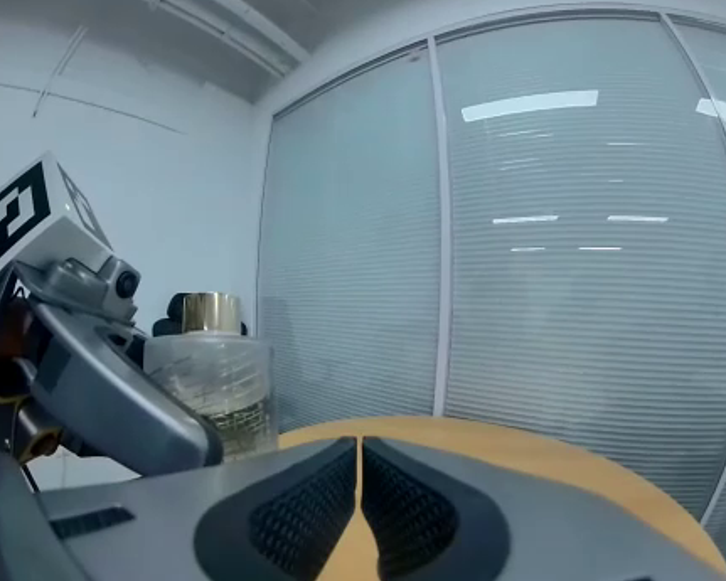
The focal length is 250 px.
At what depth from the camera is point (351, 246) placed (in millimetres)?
1083

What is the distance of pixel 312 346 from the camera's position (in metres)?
1.167

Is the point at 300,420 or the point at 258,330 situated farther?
the point at 258,330

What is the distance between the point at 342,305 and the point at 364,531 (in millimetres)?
845

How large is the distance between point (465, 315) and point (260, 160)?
5.027ft

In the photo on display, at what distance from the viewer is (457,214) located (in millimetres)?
851

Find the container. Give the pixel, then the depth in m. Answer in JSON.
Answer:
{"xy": [209, 371], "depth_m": 0.090}

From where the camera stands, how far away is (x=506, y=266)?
0.755 m

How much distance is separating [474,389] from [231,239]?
155.4 cm

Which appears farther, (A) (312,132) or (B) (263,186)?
(B) (263,186)

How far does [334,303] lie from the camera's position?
111.0 cm

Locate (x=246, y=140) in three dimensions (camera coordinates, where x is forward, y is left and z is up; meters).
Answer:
(1.581, 0.810, 1.071)

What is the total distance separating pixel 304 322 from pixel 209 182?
1.080 meters

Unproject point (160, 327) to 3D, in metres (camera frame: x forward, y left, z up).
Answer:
(1.125, 1.070, -0.182)

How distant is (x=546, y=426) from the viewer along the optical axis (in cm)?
63.0

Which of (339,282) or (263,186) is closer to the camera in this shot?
(339,282)

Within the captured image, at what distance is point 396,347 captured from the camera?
93.6 centimetres

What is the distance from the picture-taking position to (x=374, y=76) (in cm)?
108.3
